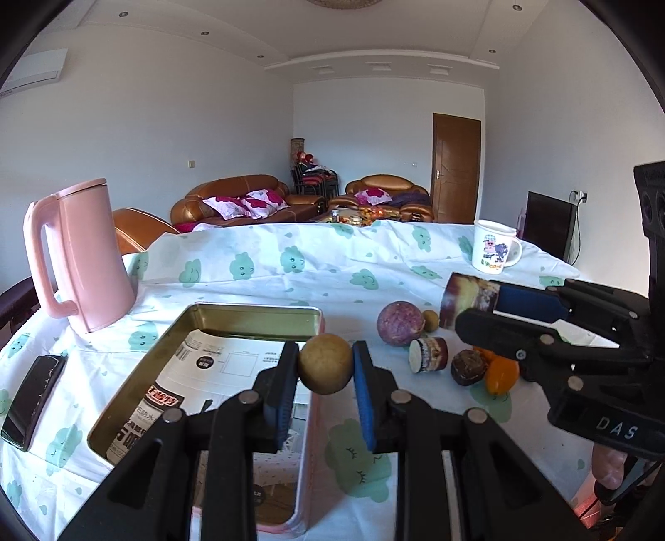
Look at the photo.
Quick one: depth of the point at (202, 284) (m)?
about 0.390m
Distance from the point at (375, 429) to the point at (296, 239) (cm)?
about 42.8cm
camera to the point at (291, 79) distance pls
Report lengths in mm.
about 3539mm
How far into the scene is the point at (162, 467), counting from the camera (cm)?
about 4.2cm
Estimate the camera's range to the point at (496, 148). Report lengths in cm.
about 273.3cm
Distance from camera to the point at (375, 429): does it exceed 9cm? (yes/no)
no
